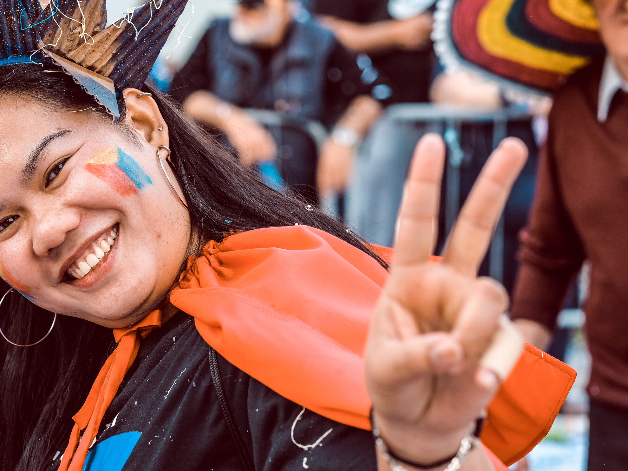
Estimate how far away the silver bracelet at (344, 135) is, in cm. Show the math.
Edge pixels: (331, 130), (358, 142)
Actual size: about 9.7 cm
Size in the image = sqrt((358 - 331)^2 + (142 - 130)^2) = 30 px
Focal length: about 2090 px
Depth = focal length * actual size / size in the image = 2090 * 9.7 / 30 = 675.8 cm
